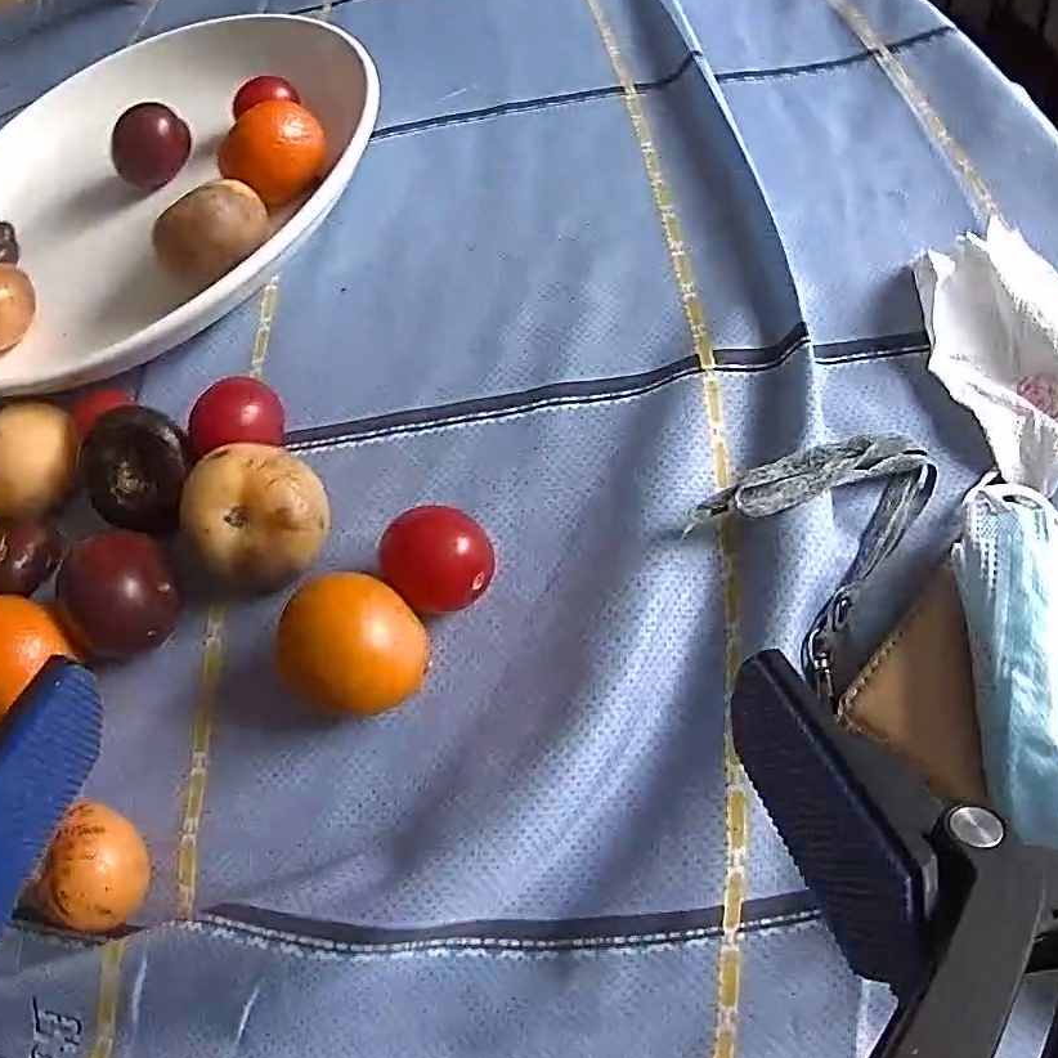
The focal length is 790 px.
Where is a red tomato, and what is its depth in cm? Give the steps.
Position in the image: (435, 556)
Endpoints: (397, 518), (478, 599)
Apparent size = √((478 − 397)² + (599 − 518)²) = 115 px
Physical size ≈ 3.0 cm
Distance = focal length × physical size ÷ apparent size = 790 × 3.0 ÷ 115 = 20.6 cm
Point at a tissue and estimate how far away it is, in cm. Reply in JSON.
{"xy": [1031, 361], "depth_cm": 19.9}
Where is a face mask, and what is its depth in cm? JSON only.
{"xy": [1031, 667], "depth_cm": 13.2}
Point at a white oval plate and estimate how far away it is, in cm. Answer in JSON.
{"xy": [337, 57], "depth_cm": 34.4}
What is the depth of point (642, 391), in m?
0.24
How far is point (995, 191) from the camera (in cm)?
24.1
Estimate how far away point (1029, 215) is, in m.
0.23
